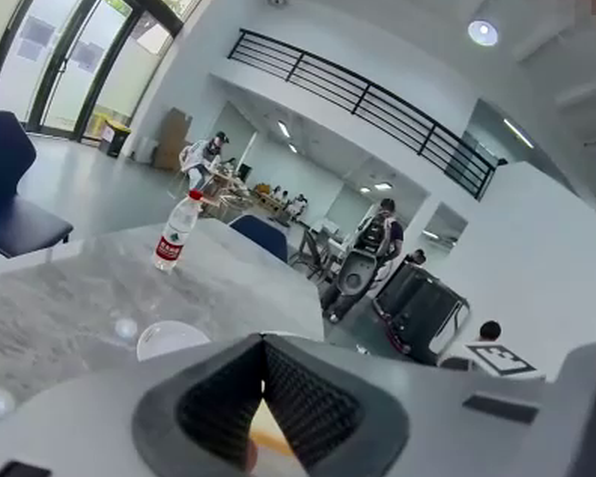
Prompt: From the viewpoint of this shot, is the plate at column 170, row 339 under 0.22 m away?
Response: no

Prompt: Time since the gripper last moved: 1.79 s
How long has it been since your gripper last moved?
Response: It has been 1.79 seconds since my gripper last moved.

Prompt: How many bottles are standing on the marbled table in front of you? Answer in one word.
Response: One

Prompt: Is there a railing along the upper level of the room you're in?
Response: Yes, there is.

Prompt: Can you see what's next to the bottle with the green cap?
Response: The bottle's cap is red, not green.

